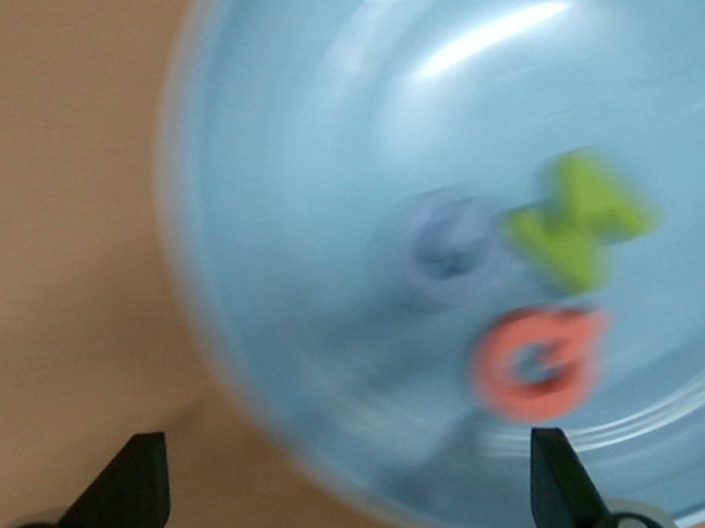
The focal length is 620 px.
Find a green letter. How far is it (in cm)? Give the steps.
Location: (578, 220)
Opposite edges: (537, 267), (619, 177)
Size in pixels = √((619 − 537)² + (267 − 177)²) = 122 px
True size ≈ 3.3 cm
Distance = focal length × true size / size in pixels = 620 × 3.3 / 122 = 16.8 cm
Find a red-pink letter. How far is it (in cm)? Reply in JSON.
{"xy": [538, 361], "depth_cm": 17.4}
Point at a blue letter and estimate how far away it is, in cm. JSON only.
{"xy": [445, 248], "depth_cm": 17.3}
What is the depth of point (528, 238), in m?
0.169
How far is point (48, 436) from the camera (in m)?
0.183
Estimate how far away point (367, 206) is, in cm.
17.3
